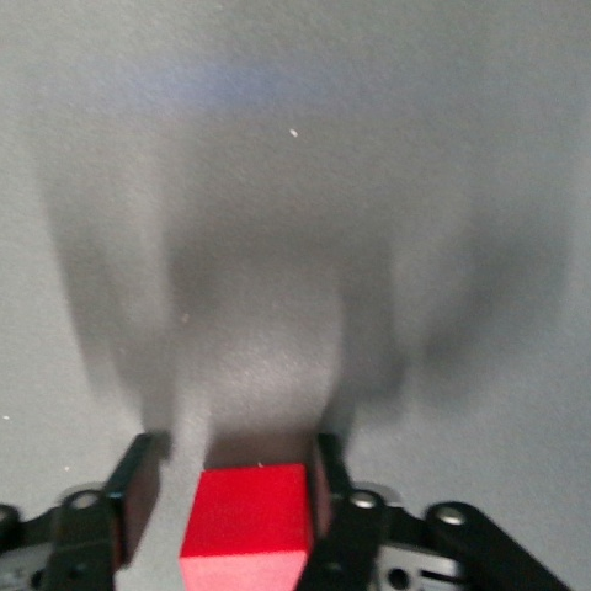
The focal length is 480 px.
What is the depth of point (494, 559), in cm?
9.2
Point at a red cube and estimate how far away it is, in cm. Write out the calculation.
Position in the image: (244, 511)
Opposite edges: (186, 526), (312, 526)
Size in pixels = 312 − 186 = 126 px
Real size ≈ 3.5 cm
Depth = focal length × real size / size in pixels = 480 × 3.5 / 126 = 13.3 cm
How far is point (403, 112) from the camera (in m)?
0.12
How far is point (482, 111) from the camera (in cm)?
12.0
